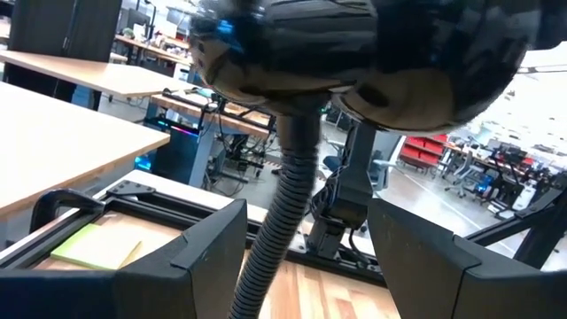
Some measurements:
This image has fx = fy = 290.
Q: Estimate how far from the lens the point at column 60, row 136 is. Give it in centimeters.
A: Approximately 72.4cm.
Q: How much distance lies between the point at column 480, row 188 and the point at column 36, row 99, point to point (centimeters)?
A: Approximately 540.2cm.
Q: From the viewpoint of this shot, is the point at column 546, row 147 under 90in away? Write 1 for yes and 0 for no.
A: 0
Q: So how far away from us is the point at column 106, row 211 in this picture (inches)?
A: Approximately 17.7in.
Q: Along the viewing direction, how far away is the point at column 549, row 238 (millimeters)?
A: Approximately 487mm.
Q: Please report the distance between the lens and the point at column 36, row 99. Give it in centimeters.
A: Approximately 93.0cm.
